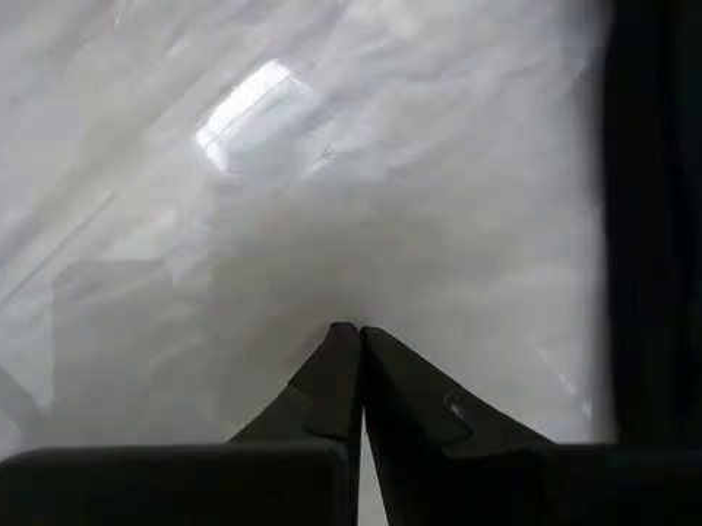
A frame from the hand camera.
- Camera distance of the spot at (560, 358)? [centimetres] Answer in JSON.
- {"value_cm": 12.5}
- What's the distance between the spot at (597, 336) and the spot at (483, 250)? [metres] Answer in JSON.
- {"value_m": 0.041}
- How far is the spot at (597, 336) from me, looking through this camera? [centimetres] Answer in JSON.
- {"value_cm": 12.7}
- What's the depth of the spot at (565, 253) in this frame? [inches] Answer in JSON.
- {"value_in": 4.7}
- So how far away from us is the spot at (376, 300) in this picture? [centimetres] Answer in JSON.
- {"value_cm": 11.3}
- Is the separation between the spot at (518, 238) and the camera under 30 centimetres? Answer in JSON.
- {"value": true}
